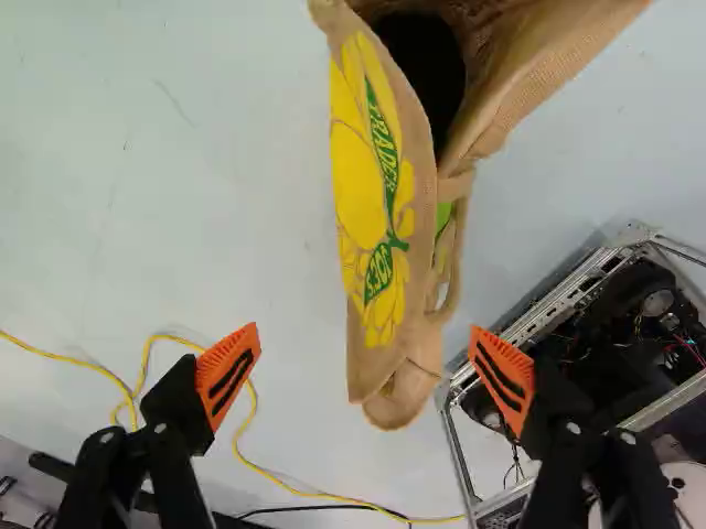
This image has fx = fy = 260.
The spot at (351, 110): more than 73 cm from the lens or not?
Nope
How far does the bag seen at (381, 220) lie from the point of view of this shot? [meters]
Approximately 0.331 m
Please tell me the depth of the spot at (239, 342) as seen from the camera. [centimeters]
Approximately 15.9 cm
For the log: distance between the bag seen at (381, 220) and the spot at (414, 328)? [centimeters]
Approximately 13.8 cm
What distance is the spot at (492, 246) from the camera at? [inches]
Approximately 22.0 in
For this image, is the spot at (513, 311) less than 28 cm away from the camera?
Nope
